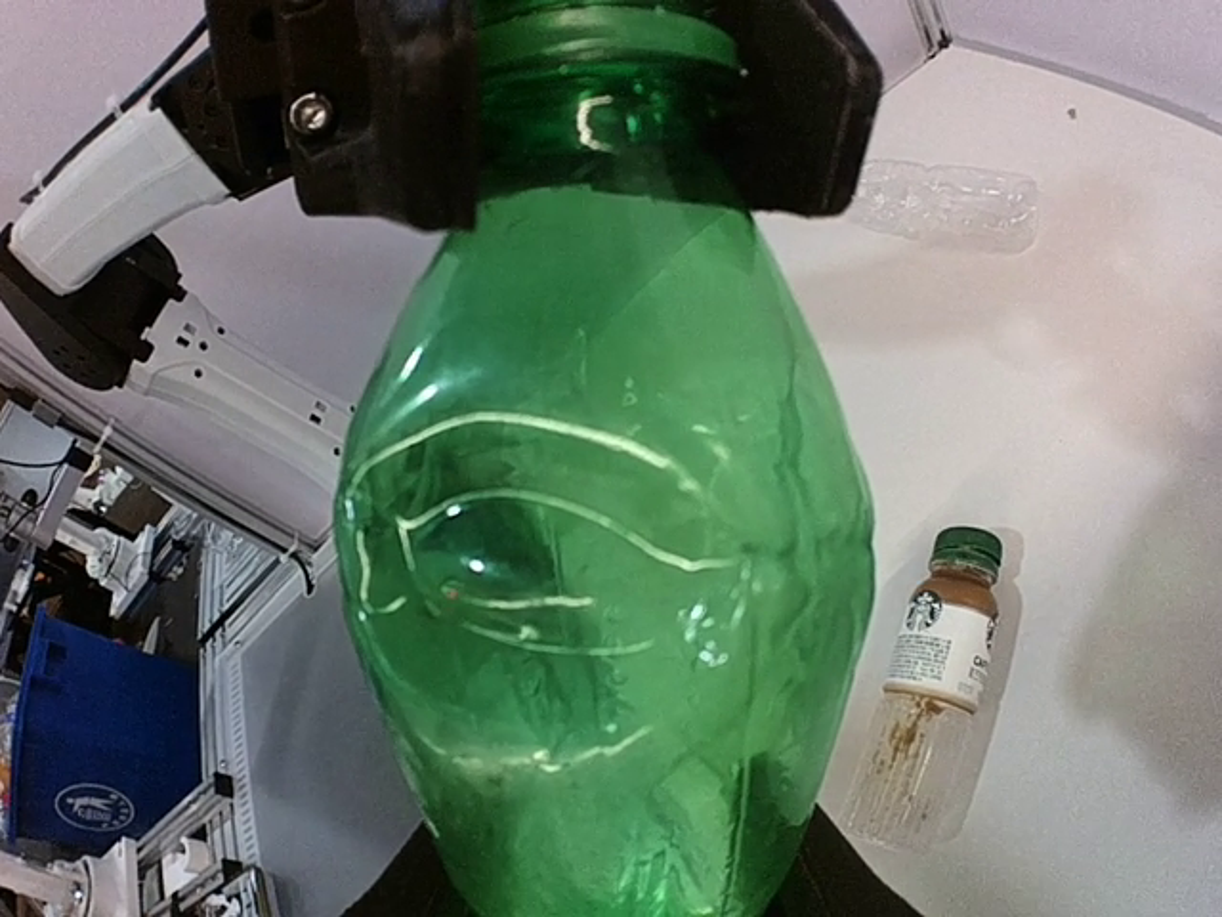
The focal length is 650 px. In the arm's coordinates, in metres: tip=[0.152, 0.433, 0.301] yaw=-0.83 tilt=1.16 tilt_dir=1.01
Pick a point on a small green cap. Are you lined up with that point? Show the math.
Small green cap: at (969, 545)
Going straight down, the gripper lands at: (890, 823)
Gap right in the picture: about 0.068 m
Gap up in the picture: about 0.134 m
Picture right, in the arm's axes = (cos(yaw), sin(yaw)) = (cos(-0.83), sin(-0.83)) = (0.675, -0.738)
Picture up, in the arm's axes = (-sin(yaw), cos(yaw)) = (0.738, 0.675)
Move = gap right * picture right + gap up * picture up = 0.068 * (0.675, -0.738) + 0.134 * (0.738, 0.675) = (0.145, 0.040) m
Goal = tip + move = (0.152, 0.433) + (0.145, 0.040) = (0.297, 0.473) m
Distance to move = sqrt(0.145^2 + 0.040^2) = 0.150 m
Lined up (within 0.02 m)? 0.150 >= 0.02, so no
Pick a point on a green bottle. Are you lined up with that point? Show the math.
Green bottle: at (604, 524)
Going straight down, the gripper lands at: (890, 823)
Gap right in the picture: about 0.034 m (as if seen from straight overhead; perspective puts the point's pixel left of the landing spot)
Gap up in the picture: about 0.009 m
Picture right, in the arm's axes = (cos(yaw), sin(yaw)) = (cos(-0.83), sin(-0.83)) = (0.675, -0.738)
Picture up, in the arm's axes = (-sin(yaw), cos(yaw)) = (0.738, 0.675)
Move = gap right * picture right + gap up * picture up = 0.034 * (0.675, -0.738) + 0.009 * (0.738, 0.675) = (0.030, -0.019) m
Goal = tip + move = (0.152, 0.433) + (0.030, -0.019) = (0.182, 0.414) m
Distance to move = sqrt(0.030^2 + (-0.019)^2) = 0.036 m
Lined up (within 0.02 m)? 0.036 >= 0.02, so no
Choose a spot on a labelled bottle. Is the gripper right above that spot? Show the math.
Labelled bottle: at (905, 784)
Going straight down, the gripper lands at: (890, 823)
Gap right in the picture: about 0.010 m
Gap up in the picture: about 0.018 m
Picture right, in the arm's axes = (cos(yaw), sin(yaw)) = (cos(-0.83), sin(-0.83)) = (0.675, -0.738)
Picture up, in the arm's axes = (-sin(yaw), cos(yaw)) = (0.738, 0.675)
Move = gap right * picture right + gap up * picture up = 0.010 * (0.675, -0.738) + 0.018 * (0.738, 0.675) = (0.020, 0.005) m
Goal = tip + move = (0.152, 0.433) + (0.020, 0.005) = (0.172, 0.438) m
Distance to move = sqrt(0.020^2 + 0.005^2) = 0.021 m
Lined up (within 0.02 m)? 0.021 >= 0.02, so no
